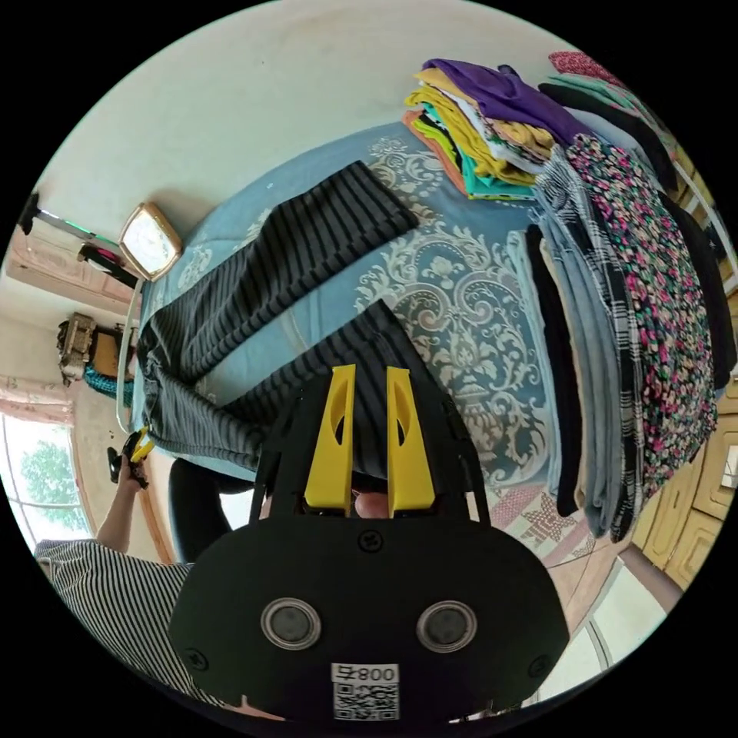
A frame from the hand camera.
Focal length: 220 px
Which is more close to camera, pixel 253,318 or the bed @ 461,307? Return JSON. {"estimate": "bed @ 461,307"}
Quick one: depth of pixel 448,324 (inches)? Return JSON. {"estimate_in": 11.1}
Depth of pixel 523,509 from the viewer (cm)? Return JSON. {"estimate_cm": 62.3}
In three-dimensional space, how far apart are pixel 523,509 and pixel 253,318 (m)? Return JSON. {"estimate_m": 1.078}
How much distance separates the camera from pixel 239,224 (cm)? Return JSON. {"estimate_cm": 49.5}
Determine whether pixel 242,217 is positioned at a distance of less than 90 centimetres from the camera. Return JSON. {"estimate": true}
